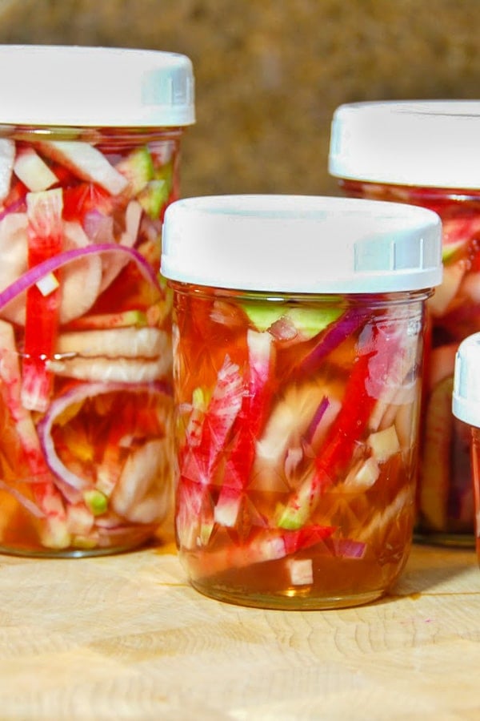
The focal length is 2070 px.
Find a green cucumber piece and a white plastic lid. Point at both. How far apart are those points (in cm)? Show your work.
Green cucumber piece: at (293, 314), depth: about 54.2 cm
White plastic lid: at (301, 245), depth: about 53.5 cm
Gap in the image plane: about 1.8 cm
Depth gap = 54.2 - 53.5 = 0.7 cm
Total distance = sqrt(gap in the image plane^2 + depth gap^2) = sqrt(1.8^2 + 0.7^2) = 1.9 cm
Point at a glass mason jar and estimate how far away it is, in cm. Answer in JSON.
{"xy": [296, 391], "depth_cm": 54.7}
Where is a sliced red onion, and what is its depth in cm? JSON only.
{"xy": [68, 401], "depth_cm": 59.3}
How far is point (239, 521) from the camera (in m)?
0.559
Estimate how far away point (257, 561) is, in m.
0.559
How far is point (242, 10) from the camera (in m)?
0.747
